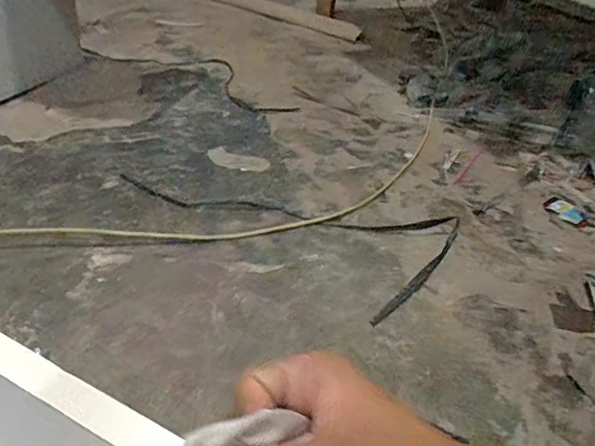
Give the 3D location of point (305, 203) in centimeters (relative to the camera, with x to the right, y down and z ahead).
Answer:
(2.0, -4.5, 121.5)

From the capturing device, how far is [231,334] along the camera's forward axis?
89.8 cm

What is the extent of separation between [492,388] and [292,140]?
820 millimetres

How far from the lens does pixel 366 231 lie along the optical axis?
44.50 inches

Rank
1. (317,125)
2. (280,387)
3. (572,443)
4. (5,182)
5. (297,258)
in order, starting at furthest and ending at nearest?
(317,125), (5,182), (297,258), (572,443), (280,387)

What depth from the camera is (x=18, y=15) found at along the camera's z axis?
59.67 inches

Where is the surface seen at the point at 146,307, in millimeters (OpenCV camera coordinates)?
(-271, 152, 921)

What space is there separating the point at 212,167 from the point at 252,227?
275mm

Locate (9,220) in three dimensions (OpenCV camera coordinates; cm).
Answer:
(-61.9, -0.5, 110.5)

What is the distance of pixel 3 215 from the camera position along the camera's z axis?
111.2 cm

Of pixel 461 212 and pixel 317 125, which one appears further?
pixel 317 125

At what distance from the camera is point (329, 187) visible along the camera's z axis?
126.1cm

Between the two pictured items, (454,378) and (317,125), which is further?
(317,125)

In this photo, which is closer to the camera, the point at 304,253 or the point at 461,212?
the point at 304,253

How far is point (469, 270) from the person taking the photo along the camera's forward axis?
1.05m

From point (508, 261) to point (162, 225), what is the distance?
74.4 cm

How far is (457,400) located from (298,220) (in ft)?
1.66

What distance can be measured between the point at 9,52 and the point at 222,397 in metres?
1.27

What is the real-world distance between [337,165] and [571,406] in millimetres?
763

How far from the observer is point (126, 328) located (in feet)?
2.88

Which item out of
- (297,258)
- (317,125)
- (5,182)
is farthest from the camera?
(317,125)

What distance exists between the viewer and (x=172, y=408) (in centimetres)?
78.4

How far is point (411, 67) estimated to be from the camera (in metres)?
1.73
